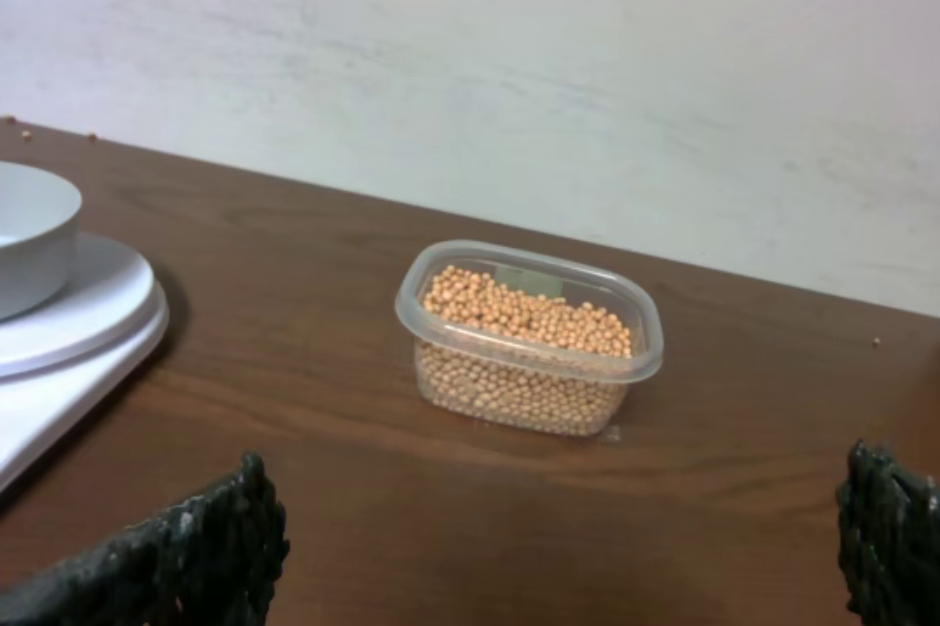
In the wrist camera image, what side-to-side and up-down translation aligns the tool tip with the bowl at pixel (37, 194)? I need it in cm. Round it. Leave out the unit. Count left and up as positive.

[28, 0]

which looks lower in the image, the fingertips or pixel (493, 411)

the fingertips

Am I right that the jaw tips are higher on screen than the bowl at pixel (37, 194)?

no

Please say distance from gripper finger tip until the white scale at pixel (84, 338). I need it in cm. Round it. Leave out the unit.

30

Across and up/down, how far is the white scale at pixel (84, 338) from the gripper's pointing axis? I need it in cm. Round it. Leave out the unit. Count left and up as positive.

[23, -6]

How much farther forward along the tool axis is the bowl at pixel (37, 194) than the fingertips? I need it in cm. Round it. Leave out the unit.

23

